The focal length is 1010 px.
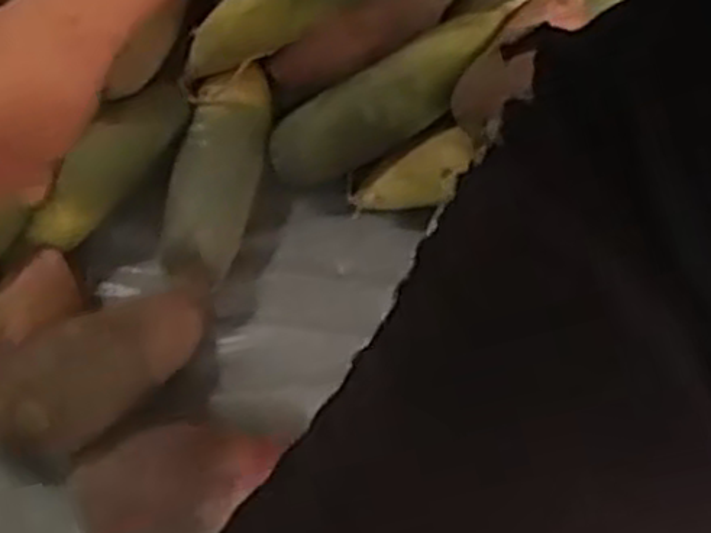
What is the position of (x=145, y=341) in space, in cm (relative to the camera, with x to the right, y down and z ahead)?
(-14.0, 5.0, 66.7)

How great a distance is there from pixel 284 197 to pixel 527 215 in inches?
15.59

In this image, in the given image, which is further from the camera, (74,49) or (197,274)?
(197,274)

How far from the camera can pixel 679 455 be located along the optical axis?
0.32 metres

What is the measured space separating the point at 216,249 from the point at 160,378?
0.10 metres

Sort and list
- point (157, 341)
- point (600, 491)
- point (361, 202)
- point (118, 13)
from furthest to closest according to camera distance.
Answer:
1. point (361, 202)
2. point (157, 341)
3. point (118, 13)
4. point (600, 491)

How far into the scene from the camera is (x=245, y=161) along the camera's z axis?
0.72 metres

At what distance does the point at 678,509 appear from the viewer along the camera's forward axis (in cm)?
32.2

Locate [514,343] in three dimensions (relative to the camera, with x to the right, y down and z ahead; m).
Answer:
(0.054, 0.027, 0.348)

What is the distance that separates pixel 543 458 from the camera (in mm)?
328

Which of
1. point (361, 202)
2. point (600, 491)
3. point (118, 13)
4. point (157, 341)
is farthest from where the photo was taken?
point (361, 202)

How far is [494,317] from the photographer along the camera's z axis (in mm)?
356

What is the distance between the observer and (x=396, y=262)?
29.79 inches

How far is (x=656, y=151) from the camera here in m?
0.37

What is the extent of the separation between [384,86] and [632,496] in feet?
1.44

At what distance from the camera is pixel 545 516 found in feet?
1.06

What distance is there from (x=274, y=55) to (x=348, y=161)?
9.2 cm

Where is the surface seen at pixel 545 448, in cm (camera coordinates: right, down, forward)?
(6.1, 5.9, 32.9)

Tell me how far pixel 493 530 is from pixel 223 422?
1.314 ft

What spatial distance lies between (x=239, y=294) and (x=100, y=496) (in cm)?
18.0

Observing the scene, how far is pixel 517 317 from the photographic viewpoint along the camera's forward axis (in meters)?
0.35

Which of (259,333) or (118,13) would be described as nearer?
(118,13)

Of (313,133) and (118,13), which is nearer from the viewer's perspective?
(118,13)
